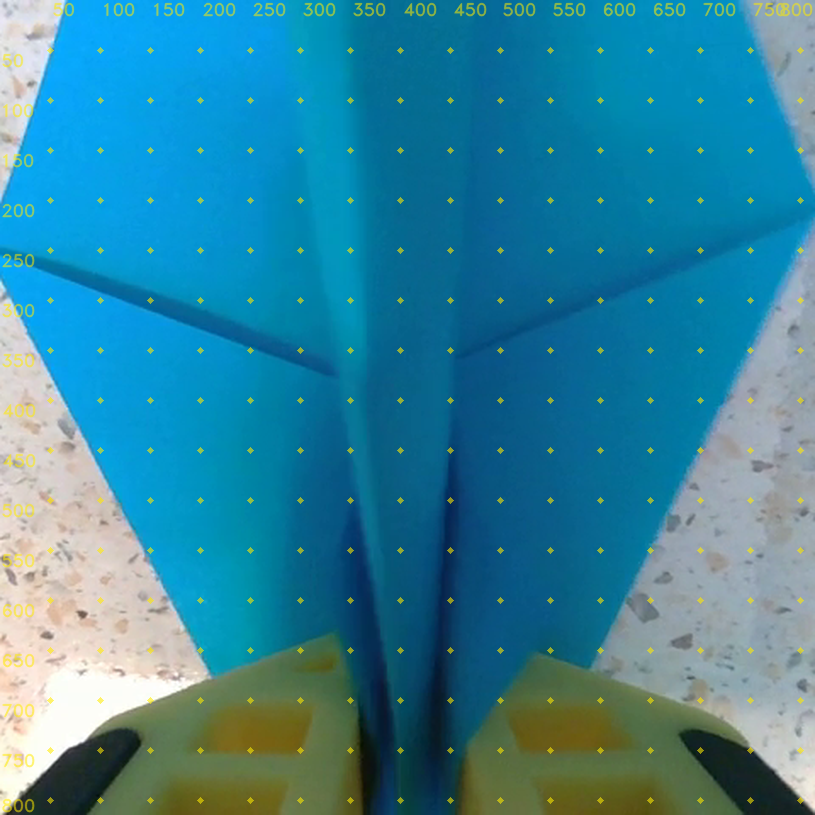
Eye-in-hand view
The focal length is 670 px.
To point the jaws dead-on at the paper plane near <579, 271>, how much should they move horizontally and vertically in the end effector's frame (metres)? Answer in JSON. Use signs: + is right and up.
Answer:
{"right_m": 0.021, "up_m": 0.052}
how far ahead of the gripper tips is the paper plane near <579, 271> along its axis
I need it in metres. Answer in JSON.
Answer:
{"answer_m": 0.014}
